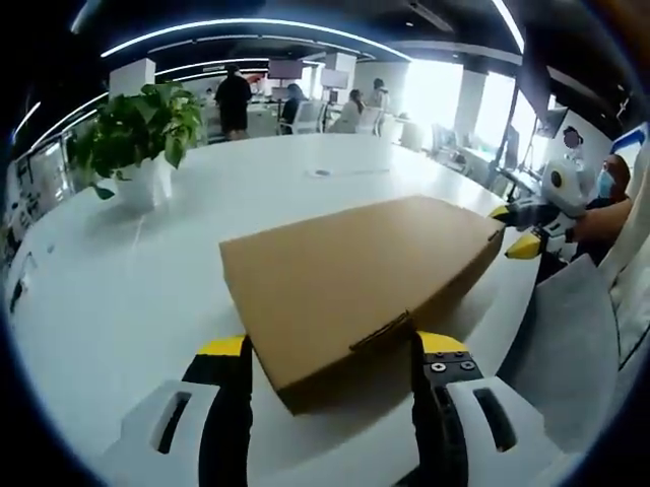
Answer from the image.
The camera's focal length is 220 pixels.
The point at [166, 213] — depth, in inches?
Measured from the camera, the point at [166, 213] is 14.6 in away.

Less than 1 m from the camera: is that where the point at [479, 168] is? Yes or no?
no

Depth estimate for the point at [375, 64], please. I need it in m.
From the viewpoint of this photo, the point at [375, 64] is 4.586 m away.

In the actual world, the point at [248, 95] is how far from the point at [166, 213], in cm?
The actual distance between the point at [248, 95] and the point at [166, 213] is close to 255.3 cm.

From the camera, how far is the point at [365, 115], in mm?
From where the picture was taken, the point at [365, 115] is about 2805 mm away.

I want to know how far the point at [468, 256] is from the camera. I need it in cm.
The camera sees the point at [468, 256] at a depth of 14.5 cm.

